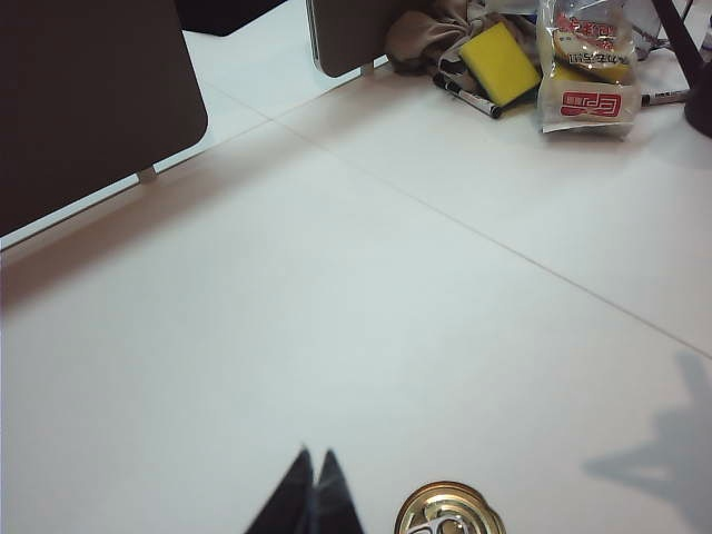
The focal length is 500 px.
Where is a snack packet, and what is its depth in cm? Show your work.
Pixel: (587, 66)
Endpoints: (542, 68), (636, 68)
Apparent size = 636 − 542 = 94 px
True size ≈ 11.8 cm
Depth = focal length × true size / apparent size = 500 × 11.8 / 94 = 62.8 cm
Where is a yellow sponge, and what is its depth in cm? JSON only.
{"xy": [501, 61], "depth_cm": 72.5}
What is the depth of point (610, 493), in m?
0.35
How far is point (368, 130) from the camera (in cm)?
73.4
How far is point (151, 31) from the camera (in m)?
0.57
